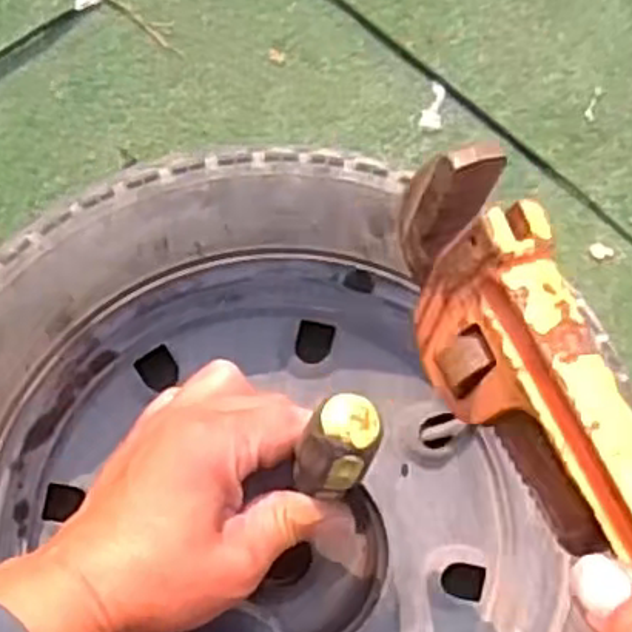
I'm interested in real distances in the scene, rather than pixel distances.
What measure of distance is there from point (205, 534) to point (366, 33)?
0.35 metres

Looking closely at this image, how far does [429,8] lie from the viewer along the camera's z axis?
2.050ft

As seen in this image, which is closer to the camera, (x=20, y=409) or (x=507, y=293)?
(x=507, y=293)

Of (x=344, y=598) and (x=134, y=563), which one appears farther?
(x=344, y=598)

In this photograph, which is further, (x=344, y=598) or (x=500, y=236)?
(x=344, y=598)

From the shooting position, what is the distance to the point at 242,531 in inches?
16.06

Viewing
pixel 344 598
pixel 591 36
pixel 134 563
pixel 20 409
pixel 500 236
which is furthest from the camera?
pixel 591 36

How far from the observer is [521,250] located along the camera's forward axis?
1.058 feet

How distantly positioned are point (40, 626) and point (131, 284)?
192 mm

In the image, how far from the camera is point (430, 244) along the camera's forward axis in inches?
14.24

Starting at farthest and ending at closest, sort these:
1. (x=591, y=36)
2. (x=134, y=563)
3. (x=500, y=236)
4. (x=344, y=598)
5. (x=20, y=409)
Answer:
(x=591, y=36), (x=344, y=598), (x=20, y=409), (x=134, y=563), (x=500, y=236)

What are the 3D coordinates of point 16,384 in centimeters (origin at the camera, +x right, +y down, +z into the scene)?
(-15.3, 3.5, 47.5)

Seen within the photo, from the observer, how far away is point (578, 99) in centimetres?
64.9

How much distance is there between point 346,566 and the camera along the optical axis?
1.828 ft

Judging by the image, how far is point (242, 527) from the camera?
40.8 cm

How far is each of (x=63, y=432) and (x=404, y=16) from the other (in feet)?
1.10

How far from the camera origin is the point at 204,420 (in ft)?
1.33

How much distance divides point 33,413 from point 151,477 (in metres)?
0.12

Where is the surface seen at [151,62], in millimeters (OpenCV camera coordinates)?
(-99, -152, 578)

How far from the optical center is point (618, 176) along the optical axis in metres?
0.66

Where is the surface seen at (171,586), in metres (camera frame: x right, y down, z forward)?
(-0.059, 0.110, 0.381)

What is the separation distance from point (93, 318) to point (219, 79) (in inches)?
7.27

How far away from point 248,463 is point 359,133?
0.28 m
